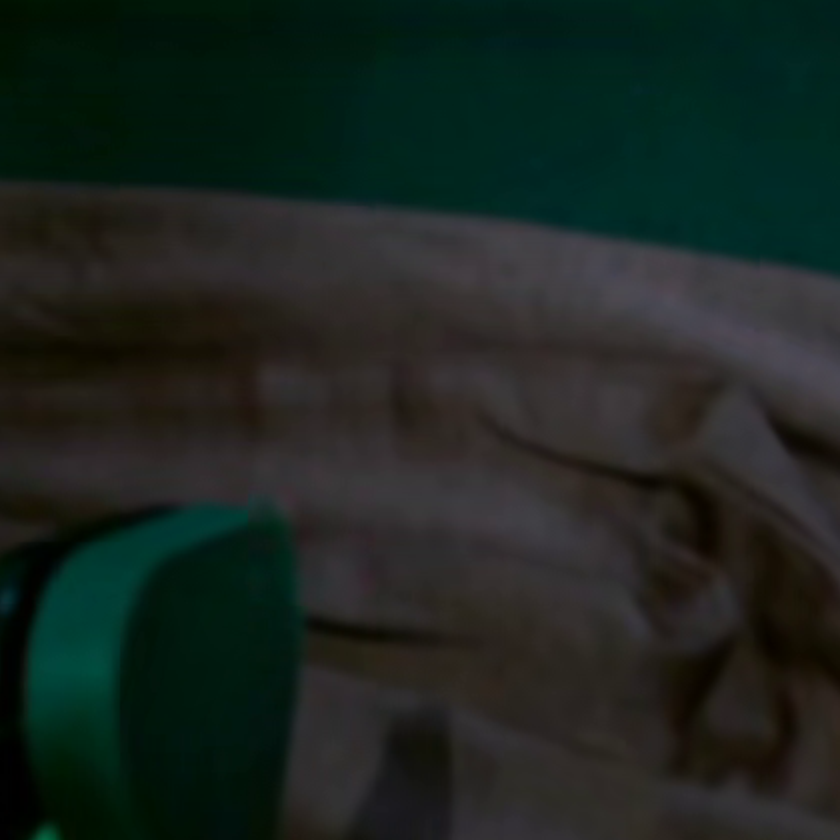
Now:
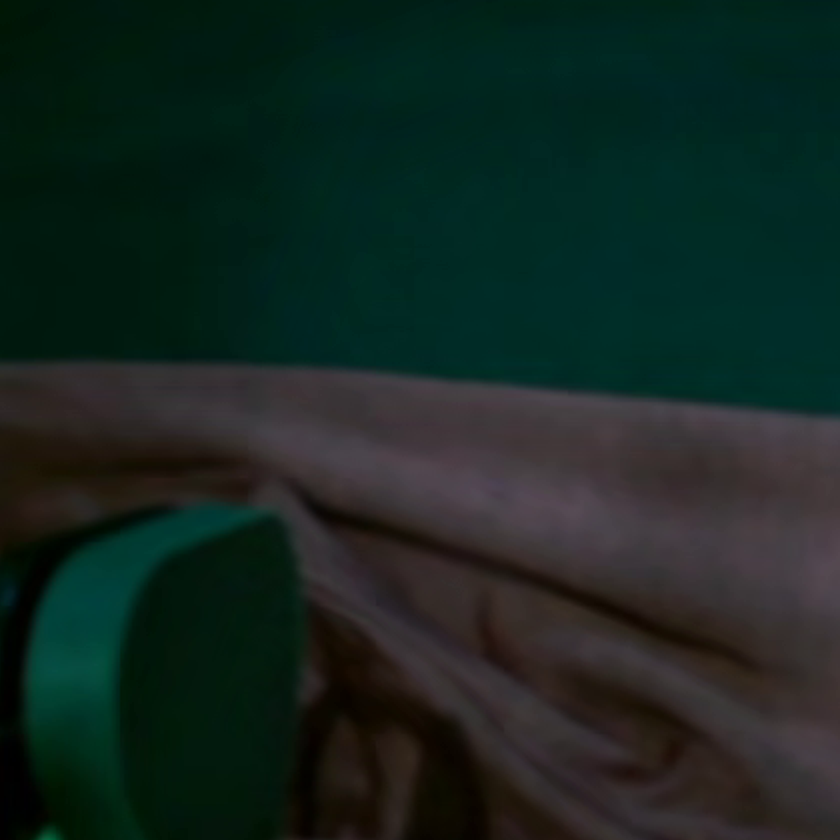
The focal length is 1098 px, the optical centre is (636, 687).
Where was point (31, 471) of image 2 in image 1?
[448, 336]
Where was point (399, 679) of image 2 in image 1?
out of view
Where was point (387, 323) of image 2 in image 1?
out of view
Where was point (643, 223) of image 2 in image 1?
out of view
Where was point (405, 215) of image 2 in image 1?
out of view
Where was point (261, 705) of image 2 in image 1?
on the gripper
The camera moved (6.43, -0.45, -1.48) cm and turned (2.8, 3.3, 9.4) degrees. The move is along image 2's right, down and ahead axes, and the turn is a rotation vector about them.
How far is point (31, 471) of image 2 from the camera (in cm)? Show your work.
Same point in image 1: (448, 336)
Lens distortion: small
Without the rotation = (448, 336) rotated by (-2.8, -3.3, -9.4) degrees = (335, 430)
Parallax in x = 335 - 31 = 304 px
Pixels from centre = 335 - 636 = -301 px
Depth = (focal length × move right - pixels from centre × move ahead) / parallax = (1098 × 6.43 - (-301) × (-1.48)) / 304 = (7060.14 - 445.48) / 304 = 6614.66 / 304 = 21.8 cm
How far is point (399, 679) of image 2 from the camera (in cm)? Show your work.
Same point in image 1: out of view, so can't triangulate
Estimated depth ≈ 19.3 cm
